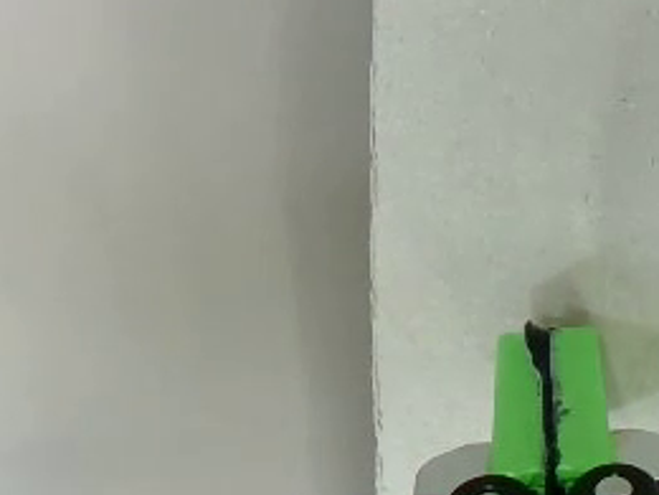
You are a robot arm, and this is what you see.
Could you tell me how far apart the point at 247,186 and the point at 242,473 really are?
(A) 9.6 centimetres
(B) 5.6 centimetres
(A) 9.6 centimetres
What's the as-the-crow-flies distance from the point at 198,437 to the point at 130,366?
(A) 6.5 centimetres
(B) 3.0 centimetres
(B) 3.0 centimetres
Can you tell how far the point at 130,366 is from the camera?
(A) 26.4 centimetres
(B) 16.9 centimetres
(A) 26.4 centimetres
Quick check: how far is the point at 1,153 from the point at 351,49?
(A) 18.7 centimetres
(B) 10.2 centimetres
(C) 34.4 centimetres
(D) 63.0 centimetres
(B) 10.2 centimetres
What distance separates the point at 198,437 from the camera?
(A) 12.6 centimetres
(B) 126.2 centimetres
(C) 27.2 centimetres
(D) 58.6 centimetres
(C) 27.2 centimetres
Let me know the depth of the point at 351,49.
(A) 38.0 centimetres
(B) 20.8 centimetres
(B) 20.8 centimetres
